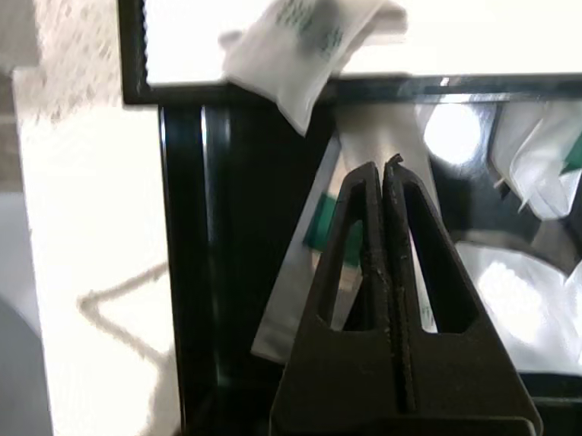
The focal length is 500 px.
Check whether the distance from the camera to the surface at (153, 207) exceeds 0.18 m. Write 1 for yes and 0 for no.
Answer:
1
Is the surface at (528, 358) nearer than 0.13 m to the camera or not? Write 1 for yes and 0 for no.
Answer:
0
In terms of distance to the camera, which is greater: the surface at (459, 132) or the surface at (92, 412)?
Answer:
The surface at (92, 412).
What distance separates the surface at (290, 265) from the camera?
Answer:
0.242 m.
